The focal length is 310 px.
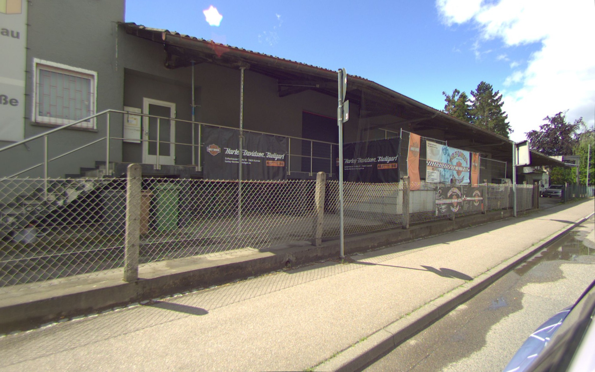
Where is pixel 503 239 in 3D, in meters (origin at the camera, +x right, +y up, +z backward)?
(5.36, -1.40, -7.87)

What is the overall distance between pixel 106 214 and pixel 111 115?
2.92m

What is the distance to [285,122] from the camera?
462 inches

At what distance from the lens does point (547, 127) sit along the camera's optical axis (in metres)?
66.0

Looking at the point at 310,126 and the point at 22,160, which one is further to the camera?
the point at 310,126

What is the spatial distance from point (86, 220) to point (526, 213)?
1824 centimetres

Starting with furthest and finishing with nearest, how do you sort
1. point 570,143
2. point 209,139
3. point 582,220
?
point 570,143, point 582,220, point 209,139

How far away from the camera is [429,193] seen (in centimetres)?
1076

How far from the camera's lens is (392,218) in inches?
374

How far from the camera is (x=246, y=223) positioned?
27.0 ft

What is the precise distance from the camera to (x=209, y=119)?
9688 mm

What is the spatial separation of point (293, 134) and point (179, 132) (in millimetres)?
4359

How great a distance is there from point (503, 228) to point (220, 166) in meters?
8.85

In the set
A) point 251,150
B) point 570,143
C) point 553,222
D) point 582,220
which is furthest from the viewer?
point 570,143

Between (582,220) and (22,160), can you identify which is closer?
(22,160)

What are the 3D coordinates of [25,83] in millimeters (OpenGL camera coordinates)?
(-5892, 2087, -6774)

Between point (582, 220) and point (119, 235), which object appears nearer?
point (119, 235)

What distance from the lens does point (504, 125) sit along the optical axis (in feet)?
200

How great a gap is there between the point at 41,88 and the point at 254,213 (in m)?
6.56

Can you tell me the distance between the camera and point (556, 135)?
205 feet

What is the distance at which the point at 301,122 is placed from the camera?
12.2 metres

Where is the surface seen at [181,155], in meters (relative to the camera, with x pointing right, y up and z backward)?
(-3.49, 0.82, -9.59)

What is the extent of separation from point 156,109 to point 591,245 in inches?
523
